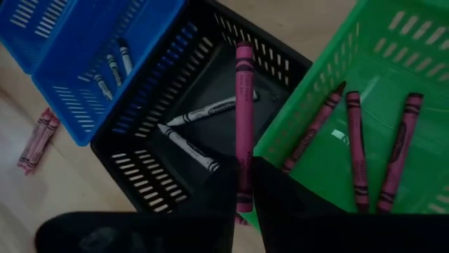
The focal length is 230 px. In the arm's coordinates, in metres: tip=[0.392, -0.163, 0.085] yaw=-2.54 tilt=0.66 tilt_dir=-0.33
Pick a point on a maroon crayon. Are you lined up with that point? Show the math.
Maroon crayon: at (244, 105)
Where the gripper would land if lowered vertically: (282, 167)
Offset right in the picture ≈ 0.005 m (as if seen from straight overhead; perspective puts the point's pixel left of the landing spot)
Offset up in the picture ≈ 0.027 m
Picture right, in the arm's axes = (cos(yaw), sin(yaw)) = (cos(-2.54), sin(-2.54)) = (-0.824, -0.566)
Picture up, in the arm's axes = (-sin(yaw), cos(yaw)) = (0.566, -0.824)
Move = offset right × picture right + offset up × picture up = 0.005 × (-0.824, -0.566) + 0.027 × (0.566, -0.824) = (0.011, -0.025) m
Goal = tip + move = (0.392, -0.163) + (0.011, -0.025) = (0.403, -0.188) m
Length of the move = √(0.011² + (-0.025)²) = 0.027 m
Lined up (within 0.02 m)? 0.027 ≥ 0.02, so no
